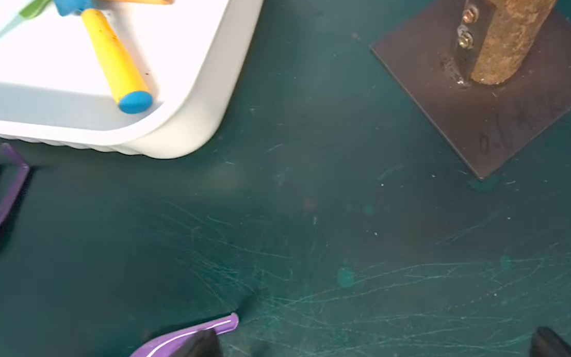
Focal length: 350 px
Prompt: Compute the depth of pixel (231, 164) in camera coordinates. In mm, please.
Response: 299 millimeters

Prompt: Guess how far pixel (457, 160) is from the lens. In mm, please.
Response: 243 millimeters

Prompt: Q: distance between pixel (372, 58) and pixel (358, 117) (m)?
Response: 0.056 meters

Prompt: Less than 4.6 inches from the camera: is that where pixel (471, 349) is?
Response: no

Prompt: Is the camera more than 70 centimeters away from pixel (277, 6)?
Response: no

